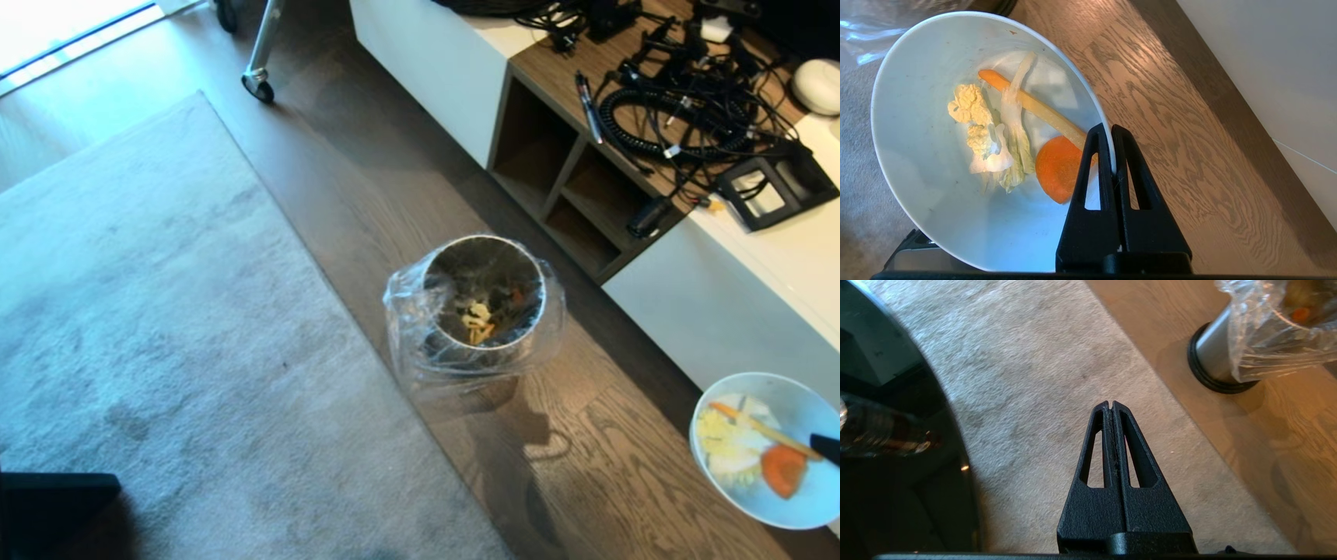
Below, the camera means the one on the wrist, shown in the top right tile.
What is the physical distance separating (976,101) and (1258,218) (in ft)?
2.91

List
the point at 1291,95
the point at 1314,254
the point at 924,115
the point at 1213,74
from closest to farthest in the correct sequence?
1. the point at 924,115
2. the point at 1291,95
3. the point at 1213,74
4. the point at 1314,254

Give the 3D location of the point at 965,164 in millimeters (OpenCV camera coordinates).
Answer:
(-82, 14, 163)

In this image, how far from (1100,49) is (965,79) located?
0.50 meters

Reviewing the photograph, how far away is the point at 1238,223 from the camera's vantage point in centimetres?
76.6

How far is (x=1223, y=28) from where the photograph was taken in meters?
0.37

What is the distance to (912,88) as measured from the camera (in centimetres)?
12.8

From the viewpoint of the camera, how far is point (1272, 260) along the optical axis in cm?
81.9

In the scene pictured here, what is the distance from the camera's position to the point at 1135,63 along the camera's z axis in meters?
0.61

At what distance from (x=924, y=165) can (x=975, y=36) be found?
0.08 m

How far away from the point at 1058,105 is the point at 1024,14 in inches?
20.58

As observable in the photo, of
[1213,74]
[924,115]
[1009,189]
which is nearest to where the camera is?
[924,115]

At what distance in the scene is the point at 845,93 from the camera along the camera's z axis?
0.63 meters

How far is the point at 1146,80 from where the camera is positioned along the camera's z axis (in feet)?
2.03

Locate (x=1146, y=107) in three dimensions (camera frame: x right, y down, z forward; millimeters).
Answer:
(148, -86, 643)

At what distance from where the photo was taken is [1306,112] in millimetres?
331

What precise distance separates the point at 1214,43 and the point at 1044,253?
1.513 ft

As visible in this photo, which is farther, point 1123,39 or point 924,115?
point 1123,39

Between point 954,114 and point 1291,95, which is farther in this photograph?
point 1291,95

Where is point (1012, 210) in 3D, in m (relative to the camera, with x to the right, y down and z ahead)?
(-0.052, 0.045, 0.165)

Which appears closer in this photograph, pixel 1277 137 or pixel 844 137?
pixel 1277 137

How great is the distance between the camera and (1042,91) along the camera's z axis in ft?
0.48

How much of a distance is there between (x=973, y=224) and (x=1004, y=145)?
51mm
